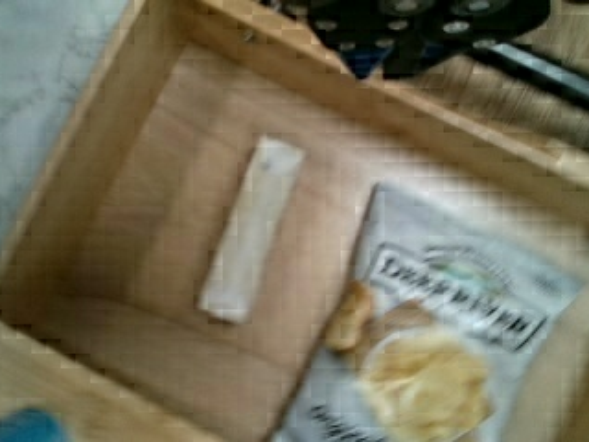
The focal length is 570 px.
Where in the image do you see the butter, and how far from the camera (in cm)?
[251, 229], 35.4 cm

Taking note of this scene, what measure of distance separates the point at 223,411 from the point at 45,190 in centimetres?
18.3

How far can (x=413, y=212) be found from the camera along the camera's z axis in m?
0.366

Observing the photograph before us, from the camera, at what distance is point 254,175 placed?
35.7 centimetres

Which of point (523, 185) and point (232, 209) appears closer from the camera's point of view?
point (523, 185)

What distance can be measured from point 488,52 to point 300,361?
0.222 metres

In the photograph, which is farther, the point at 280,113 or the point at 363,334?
the point at 280,113

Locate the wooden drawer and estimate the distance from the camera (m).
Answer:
(98, 137), 0.337 m

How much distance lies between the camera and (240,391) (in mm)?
377

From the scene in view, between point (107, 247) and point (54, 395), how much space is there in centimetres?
12.7

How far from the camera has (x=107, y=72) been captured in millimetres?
311

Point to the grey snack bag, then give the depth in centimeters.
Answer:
(440,317), 33.9 centimeters

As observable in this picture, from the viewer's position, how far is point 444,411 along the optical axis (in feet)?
1.105

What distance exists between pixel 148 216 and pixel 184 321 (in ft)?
0.250

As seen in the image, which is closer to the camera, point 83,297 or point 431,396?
point 431,396

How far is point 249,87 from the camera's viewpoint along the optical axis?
393 mm

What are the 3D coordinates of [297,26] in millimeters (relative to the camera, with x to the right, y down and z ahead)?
(1, -105, 306)

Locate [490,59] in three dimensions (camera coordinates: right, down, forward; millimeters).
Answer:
(112, -92, 331)

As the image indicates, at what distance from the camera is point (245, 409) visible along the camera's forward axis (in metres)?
0.376

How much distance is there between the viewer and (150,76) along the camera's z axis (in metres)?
0.365
